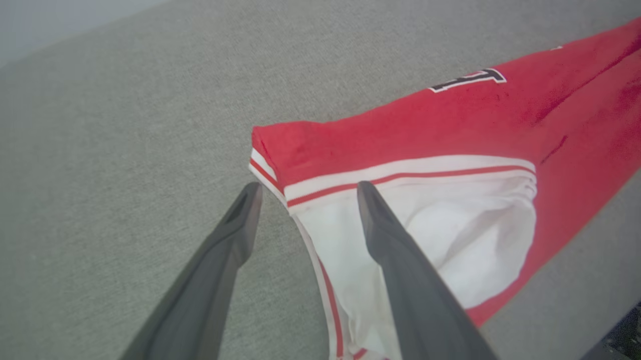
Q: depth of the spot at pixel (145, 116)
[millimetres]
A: ~205 millimetres
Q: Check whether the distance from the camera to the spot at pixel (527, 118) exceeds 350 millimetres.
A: No
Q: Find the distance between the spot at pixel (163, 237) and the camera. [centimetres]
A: ~16.7 centimetres
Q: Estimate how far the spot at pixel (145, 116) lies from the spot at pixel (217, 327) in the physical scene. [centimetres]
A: ~20.5 centimetres
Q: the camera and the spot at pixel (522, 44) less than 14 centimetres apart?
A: No
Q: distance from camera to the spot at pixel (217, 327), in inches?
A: ~2.7 inches
